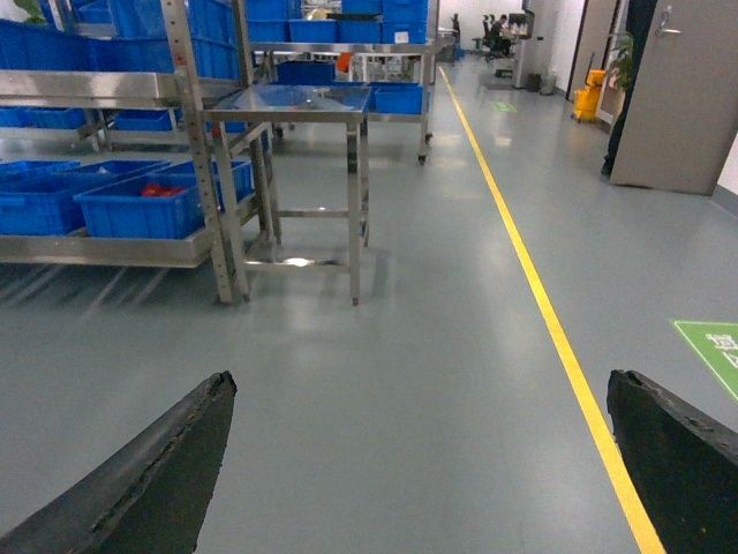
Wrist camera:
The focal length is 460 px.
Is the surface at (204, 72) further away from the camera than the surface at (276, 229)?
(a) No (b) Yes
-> a
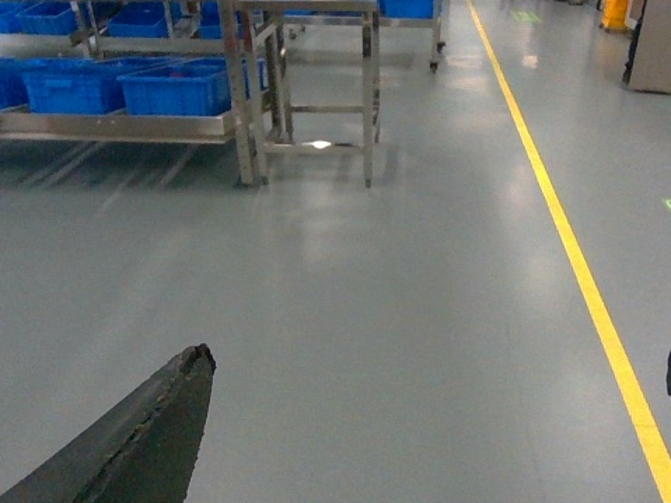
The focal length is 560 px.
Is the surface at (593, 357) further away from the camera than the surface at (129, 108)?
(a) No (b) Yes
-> a
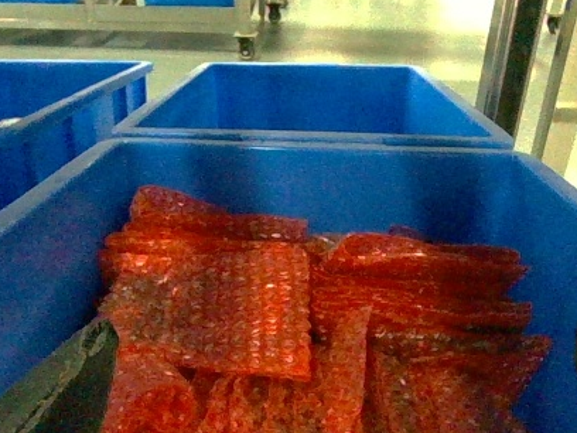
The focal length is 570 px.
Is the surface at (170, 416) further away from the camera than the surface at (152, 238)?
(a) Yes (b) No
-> b
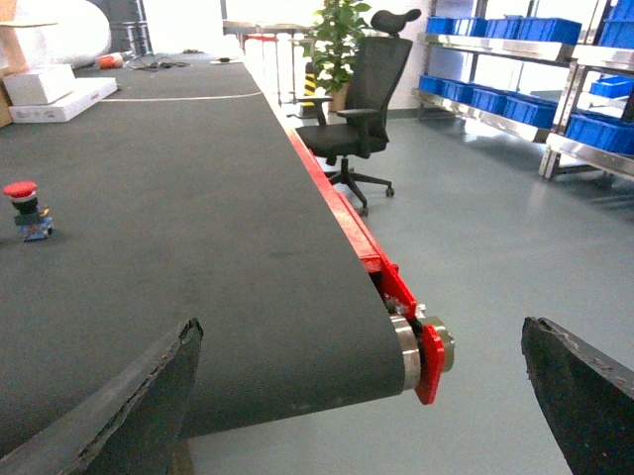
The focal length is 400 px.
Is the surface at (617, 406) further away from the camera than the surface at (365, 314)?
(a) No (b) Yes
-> a
